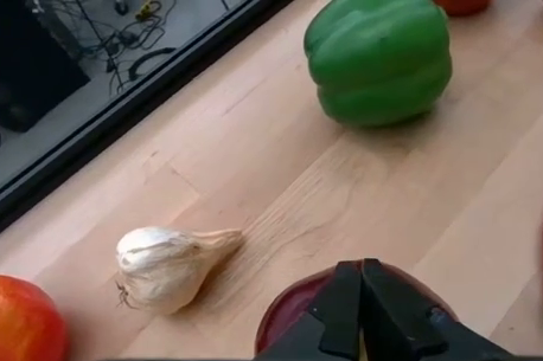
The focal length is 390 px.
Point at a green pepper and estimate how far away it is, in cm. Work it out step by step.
Pixel: (376, 40)
Endpoints: (308, 63), (451, 63)
Size in pixels = 451 - 308 = 143 px
True size ~ 8.1 cm
Distance from the camera = focal length * true size / size in pixels = 390 * 8.1 / 143 = 22.1 cm
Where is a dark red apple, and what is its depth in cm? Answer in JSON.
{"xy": [286, 309], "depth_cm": 12.0}
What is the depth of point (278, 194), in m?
0.244
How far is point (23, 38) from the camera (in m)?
1.785
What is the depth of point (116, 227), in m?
0.261
